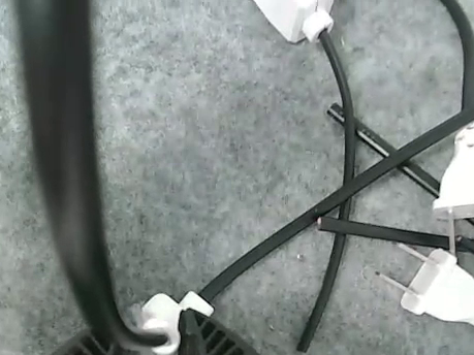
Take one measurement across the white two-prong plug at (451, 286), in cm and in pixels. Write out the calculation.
True size ≈ 2.0 cm
Opposite edges: (441, 318), (458, 265)
Apparent size = √((458 - 441)² + (318 - 265)²) = 56 px
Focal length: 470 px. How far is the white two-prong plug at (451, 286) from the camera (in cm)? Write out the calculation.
Depth = focal length × true size / apparent size = 470 × 2.0 / 56 = 16.8 cm
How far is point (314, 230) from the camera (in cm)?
19.4
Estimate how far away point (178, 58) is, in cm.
21.8
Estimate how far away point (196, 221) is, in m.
0.20
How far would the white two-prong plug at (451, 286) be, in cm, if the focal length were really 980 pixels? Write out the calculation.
Depth = focal length × true size / apparent size = 980 × 2.0 / 56 = 35.0 cm
